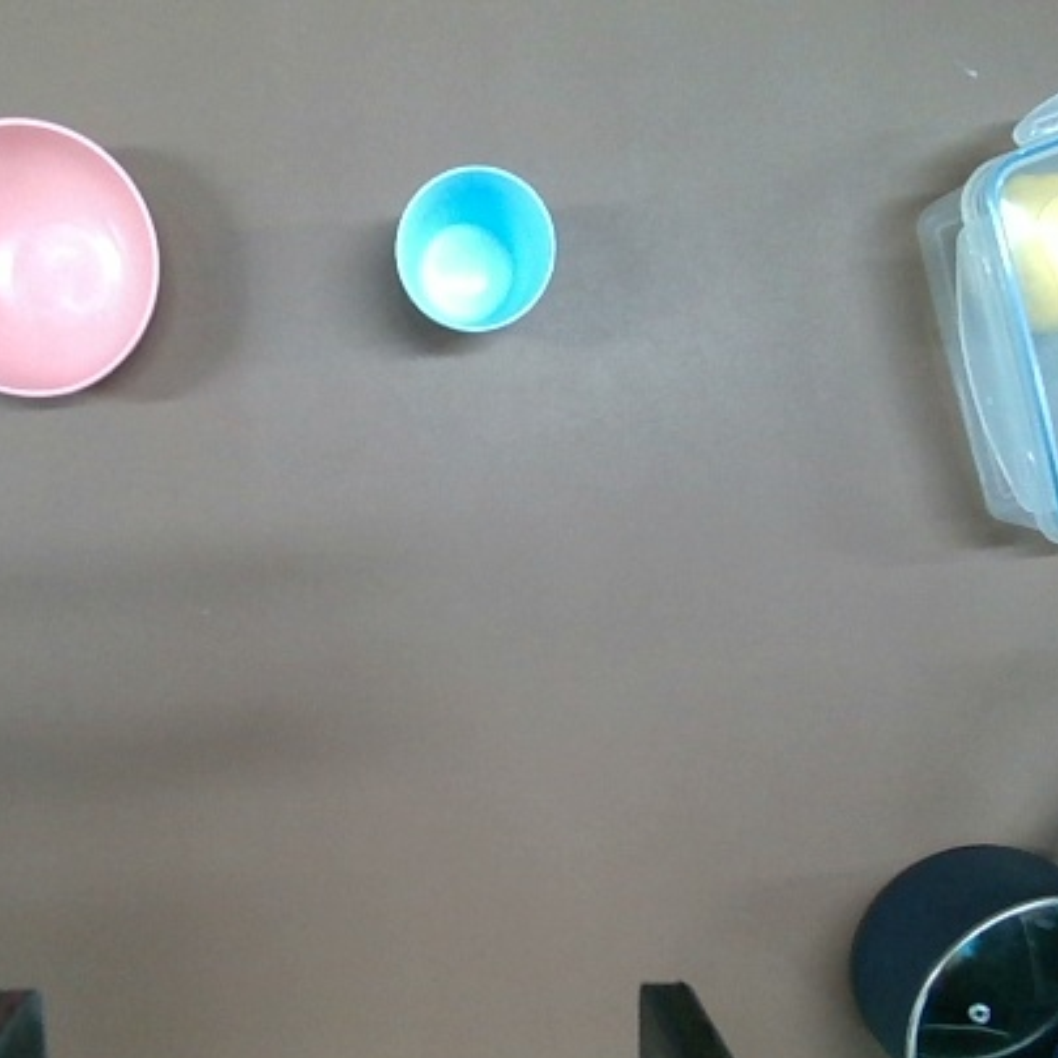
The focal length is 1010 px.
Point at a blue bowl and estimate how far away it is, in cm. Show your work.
Location: (474, 236)
Endpoints: (475, 168), (475, 330)
Size in the image = 330 - 168 = 162 px
Real size ~ 8.3 cm
Depth = focal length * real size / size in the image = 1010 * 8.3 / 162 = 51.7 cm
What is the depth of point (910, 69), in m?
0.540
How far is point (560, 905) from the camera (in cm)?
63.5
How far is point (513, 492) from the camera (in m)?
0.584
